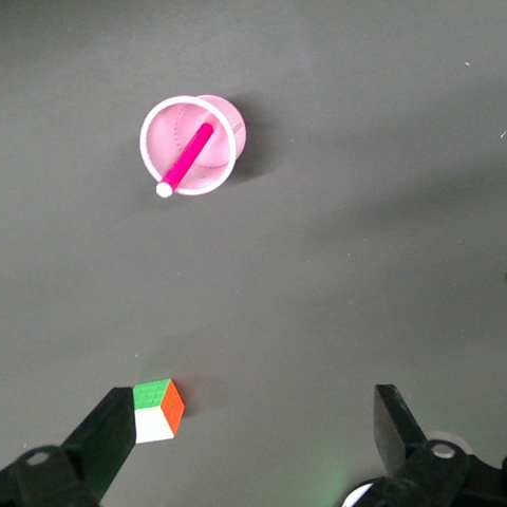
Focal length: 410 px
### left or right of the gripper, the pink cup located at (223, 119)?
Left, no doubt.

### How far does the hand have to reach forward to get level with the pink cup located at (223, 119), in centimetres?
Something like 22.3 cm.

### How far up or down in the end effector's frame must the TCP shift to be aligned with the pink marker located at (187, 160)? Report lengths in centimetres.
Move 13.5 cm up.

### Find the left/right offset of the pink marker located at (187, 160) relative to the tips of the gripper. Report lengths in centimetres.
Estimate: 8.1 cm to the left.

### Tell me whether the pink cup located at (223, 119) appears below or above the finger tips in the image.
The pink cup located at (223, 119) appears above the finger tips in the image.

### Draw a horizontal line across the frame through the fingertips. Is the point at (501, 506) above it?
No.

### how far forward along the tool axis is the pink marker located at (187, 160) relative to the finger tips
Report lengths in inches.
Around 9.4 in to go.

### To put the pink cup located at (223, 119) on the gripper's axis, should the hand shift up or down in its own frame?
Go up.

